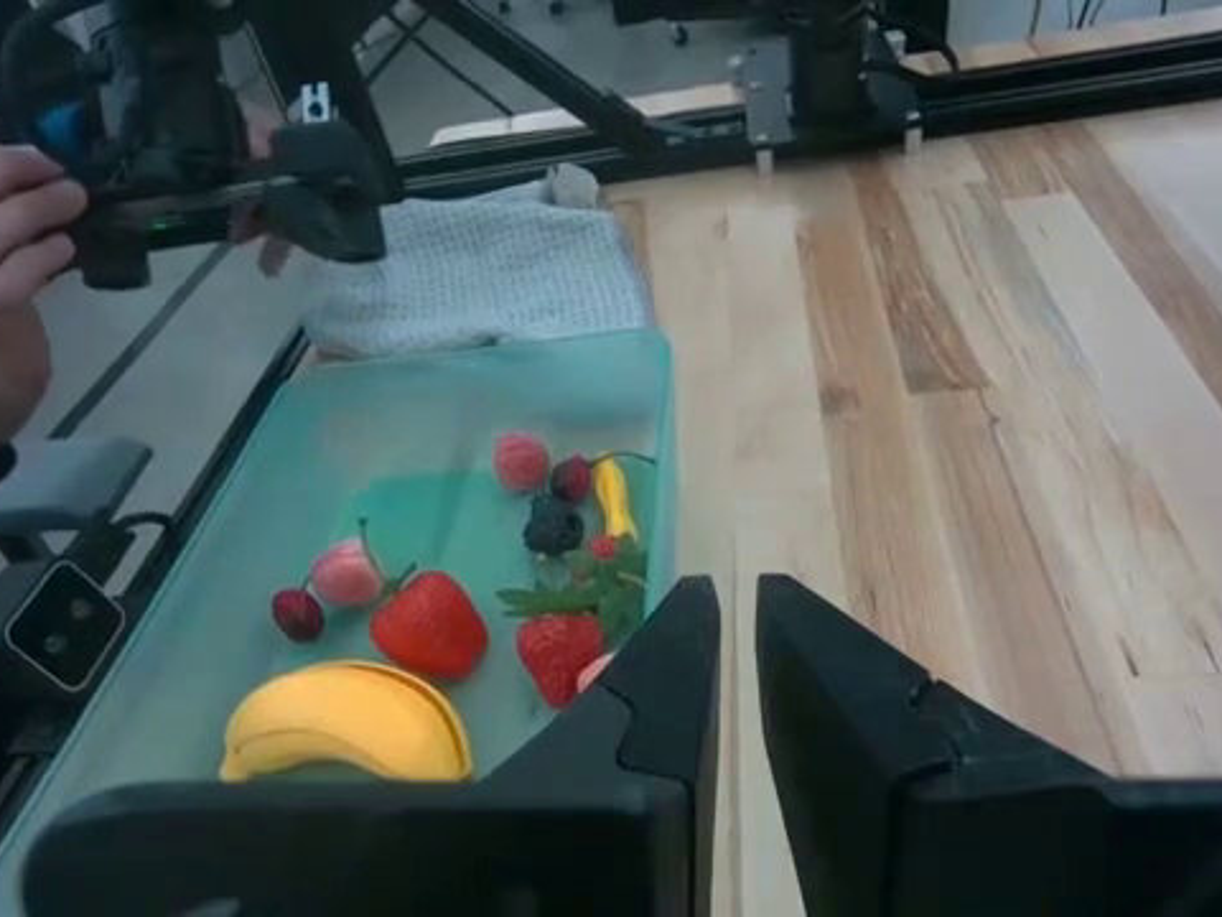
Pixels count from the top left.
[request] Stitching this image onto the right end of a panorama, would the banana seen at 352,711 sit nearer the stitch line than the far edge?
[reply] Yes.
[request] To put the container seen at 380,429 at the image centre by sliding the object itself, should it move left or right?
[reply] Right.
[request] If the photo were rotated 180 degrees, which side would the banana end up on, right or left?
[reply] Right.
